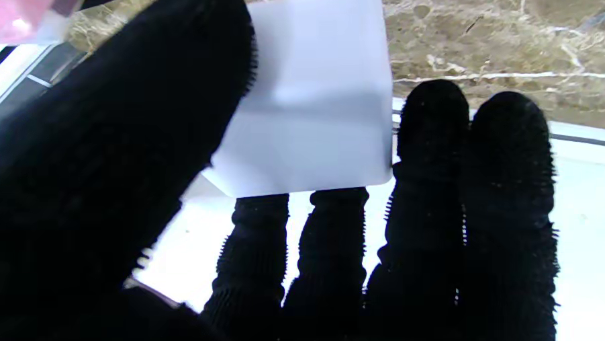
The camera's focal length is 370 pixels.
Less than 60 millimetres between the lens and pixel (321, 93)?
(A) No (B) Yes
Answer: A
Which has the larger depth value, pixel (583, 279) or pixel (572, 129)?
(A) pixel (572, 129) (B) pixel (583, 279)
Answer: A
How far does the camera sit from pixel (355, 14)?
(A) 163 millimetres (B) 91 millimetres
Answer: B
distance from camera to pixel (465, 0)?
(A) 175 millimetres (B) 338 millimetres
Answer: B
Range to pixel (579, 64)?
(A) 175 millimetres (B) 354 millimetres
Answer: B
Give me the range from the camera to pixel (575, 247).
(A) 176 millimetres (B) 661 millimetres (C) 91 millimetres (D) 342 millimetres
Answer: D
